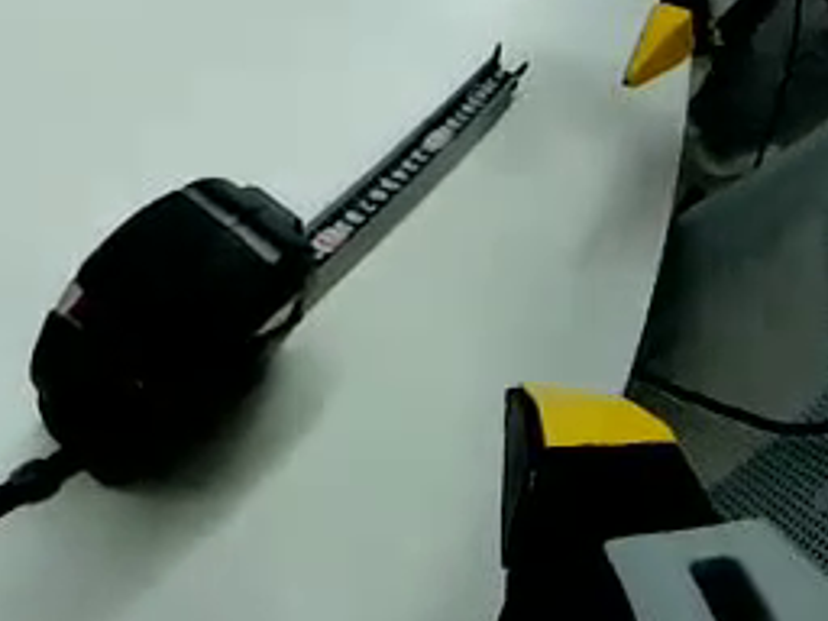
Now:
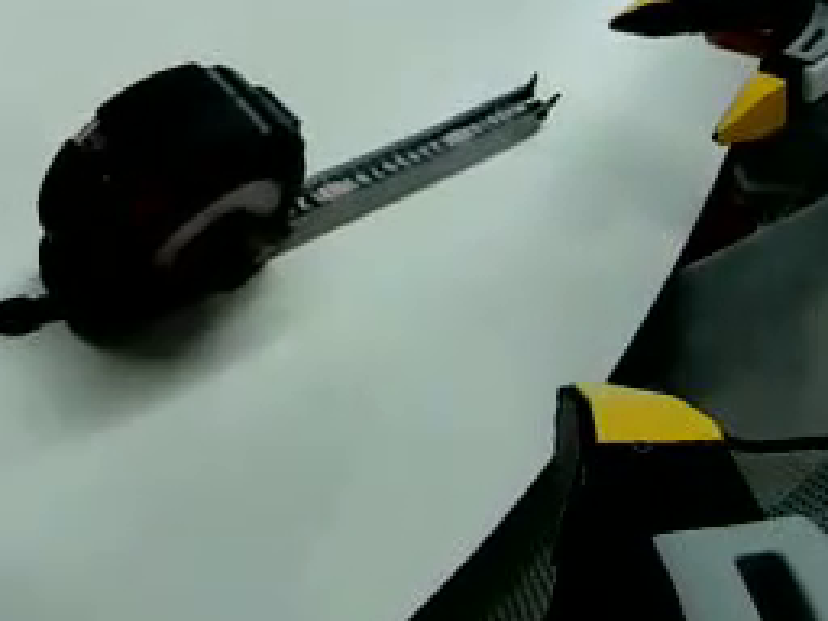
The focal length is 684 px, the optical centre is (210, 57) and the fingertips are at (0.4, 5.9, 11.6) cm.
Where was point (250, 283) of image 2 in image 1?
[267, 375]
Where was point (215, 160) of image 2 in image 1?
[220, 296]
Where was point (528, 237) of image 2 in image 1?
[525, 231]
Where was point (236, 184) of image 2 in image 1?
[256, 325]
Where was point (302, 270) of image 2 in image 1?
[315, 339]
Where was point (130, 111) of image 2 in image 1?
[104, 269]
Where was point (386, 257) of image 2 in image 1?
[394, 297]
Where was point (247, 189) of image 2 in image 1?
[267, 323]
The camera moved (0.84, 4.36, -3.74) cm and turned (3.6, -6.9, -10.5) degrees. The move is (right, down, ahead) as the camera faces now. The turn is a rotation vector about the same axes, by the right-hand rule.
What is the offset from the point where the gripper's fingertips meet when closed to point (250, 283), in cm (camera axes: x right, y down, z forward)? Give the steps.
In image 1: (267, 375)
Lens distortion: too large to triangulate
Depth: about 25.3 cm
Right of the camera: about 1.6 cm
Down from the camera: about 8.7 cm
Offset = (right, down, depth) - fingertips = (1.6, 8.7, 25.3) - (0.4, 5.9, 11.6) = (1.2, 2.8, 13.7) cm
If I closed now, would that point be between the fingertips? no
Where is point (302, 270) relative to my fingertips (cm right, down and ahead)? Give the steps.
In image 1: (315, 339)
Lens distortion: too large to triangulate
Depth: about 26.5 cm
Right of the camera: about 3.7 cm
Down from the camera: about 8.6 cm
Offset = (right, down, depth) - fingertips = (3.7, 8.6, 26.5) - (0.4, 5.9, 11.6) = (3.3, 2.7, 14.9) cm
If I closed now, would that point be between the fingertips? no
